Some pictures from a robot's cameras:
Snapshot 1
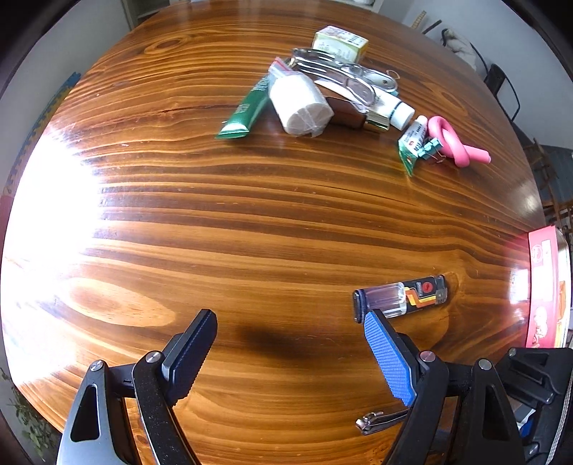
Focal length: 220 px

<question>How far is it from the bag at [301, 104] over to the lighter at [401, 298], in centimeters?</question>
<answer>That's roughly 14.9 cm.</answer>
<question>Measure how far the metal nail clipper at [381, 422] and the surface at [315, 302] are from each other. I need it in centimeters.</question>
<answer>~11.3 cm</answer>
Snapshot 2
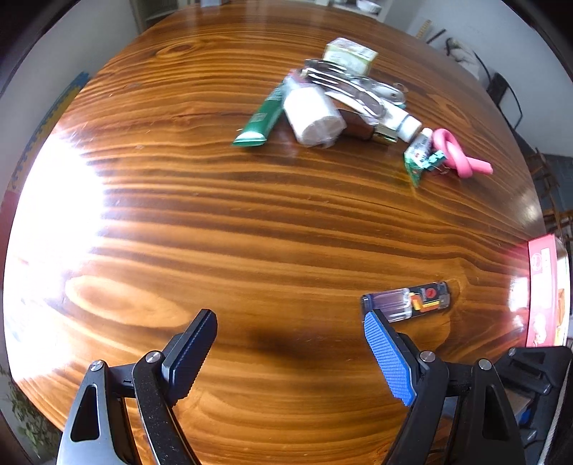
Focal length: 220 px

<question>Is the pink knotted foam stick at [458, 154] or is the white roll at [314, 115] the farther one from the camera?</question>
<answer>It would be the pink knotted foam stick.</answer>
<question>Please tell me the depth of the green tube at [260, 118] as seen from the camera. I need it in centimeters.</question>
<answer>Estimated at 15.4 cm.</answer>
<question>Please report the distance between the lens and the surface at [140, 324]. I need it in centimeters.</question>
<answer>Roughly 12.8 cm.</answer>
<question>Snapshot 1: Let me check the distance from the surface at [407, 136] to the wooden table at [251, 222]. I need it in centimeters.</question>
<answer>The distance is about 16.2 cm.</answer>
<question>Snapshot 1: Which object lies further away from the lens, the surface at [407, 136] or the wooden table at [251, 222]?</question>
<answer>The surface at [407, 136], I'd say.</answer>
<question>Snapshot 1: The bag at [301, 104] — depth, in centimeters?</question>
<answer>The depth is 12.4 cm.</answer>
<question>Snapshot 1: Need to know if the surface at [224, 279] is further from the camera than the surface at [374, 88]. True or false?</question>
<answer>false</answer>
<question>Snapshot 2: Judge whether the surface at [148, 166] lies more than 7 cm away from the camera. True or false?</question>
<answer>true</answer>
